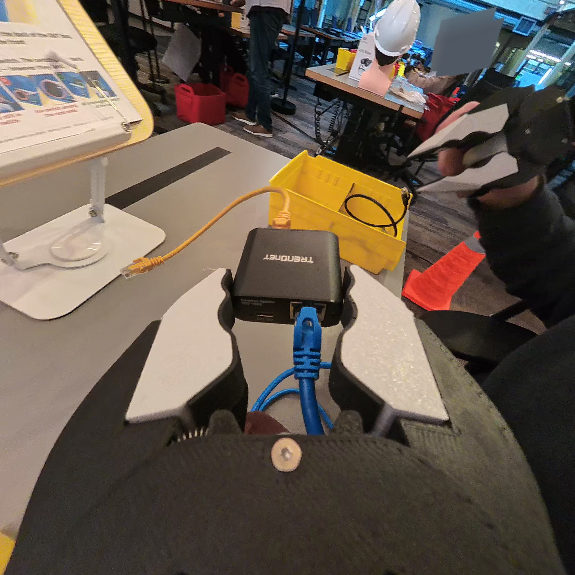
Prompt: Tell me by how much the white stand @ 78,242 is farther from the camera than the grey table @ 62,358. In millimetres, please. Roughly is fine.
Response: 95

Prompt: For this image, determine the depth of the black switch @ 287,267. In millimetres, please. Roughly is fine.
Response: 117

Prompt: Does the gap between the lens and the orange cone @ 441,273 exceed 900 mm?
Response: yep

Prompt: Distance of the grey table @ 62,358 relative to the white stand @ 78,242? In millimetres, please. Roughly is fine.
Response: 193

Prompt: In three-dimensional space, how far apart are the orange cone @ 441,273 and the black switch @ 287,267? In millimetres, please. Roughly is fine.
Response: 1546

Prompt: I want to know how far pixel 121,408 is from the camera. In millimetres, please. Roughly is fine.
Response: 61

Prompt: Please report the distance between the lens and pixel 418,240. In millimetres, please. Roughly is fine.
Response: 2019

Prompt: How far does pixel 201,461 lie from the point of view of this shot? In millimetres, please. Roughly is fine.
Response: 48

